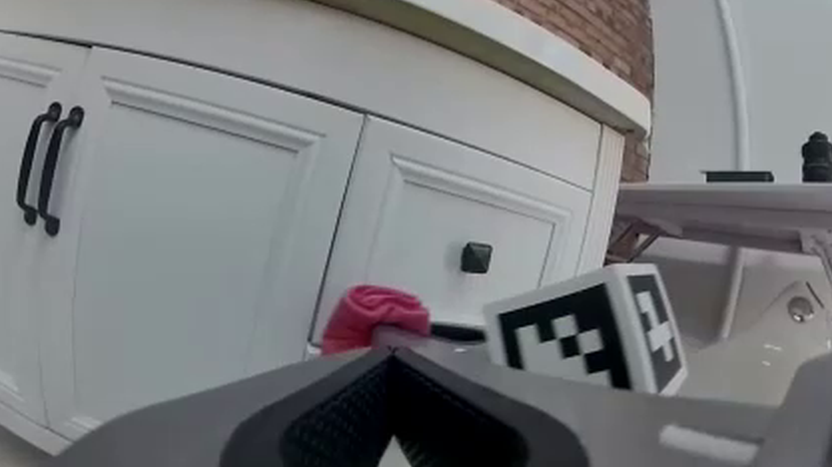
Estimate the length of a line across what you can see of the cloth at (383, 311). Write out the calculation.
Physical size ≈ 7.9 cm
Endpoints: (325, 323), (421, 304)
Apparent size = √((421 − 325)² + (323 − 304)²) = 98 px
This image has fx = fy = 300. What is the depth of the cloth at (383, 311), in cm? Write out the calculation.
Distance = focal length × physical size ÷ apparent size = 300 × 7.9 ÷ 98 = 24.2 cm
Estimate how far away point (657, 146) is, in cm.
98.3
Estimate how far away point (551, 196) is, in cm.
32.0
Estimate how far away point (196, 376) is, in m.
0.242
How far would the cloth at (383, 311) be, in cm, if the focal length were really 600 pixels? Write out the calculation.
Distance = focal length × physical size ÷ apparent size = 600 × 7.9 ÷ 98 = 48.4 cm
